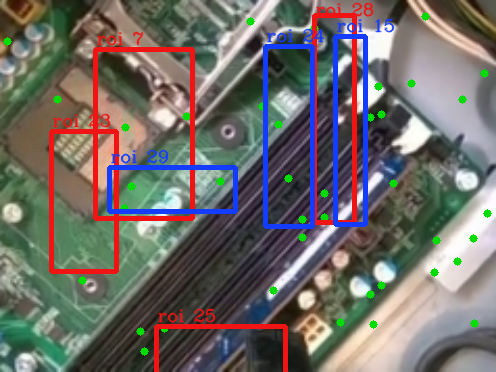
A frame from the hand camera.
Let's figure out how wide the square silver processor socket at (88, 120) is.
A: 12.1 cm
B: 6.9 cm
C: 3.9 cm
C
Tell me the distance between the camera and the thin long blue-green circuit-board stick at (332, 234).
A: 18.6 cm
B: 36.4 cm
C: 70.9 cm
A
